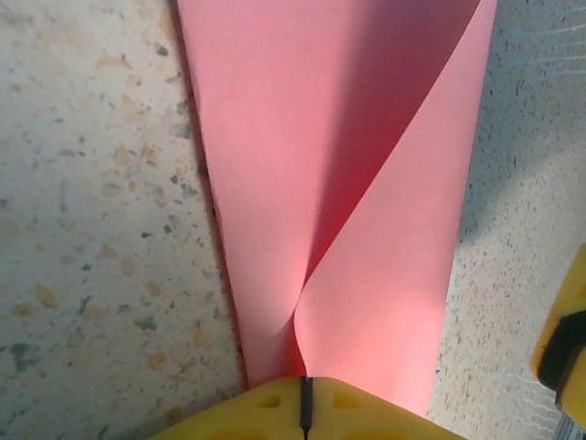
nearer of the spot at pixel [11, 158] and the spot at pixel [472, 222] ... The spot at pixel [11, 158].
sensor-to-spot at pixel [88, 230] distance ... 6.1 centimeters.
the spot at pixel [119, 55] depth from viewpoint ... 6.2 centimeters.
the spot at pixel [473, 268] z-depth ... 18.4 centimeters.
the spot at pixel [366, 81] depth from viewpoint ... 9.7 centimeters.
the spot at pixel [342, 157] observed depth ... 9.5 centimeters.
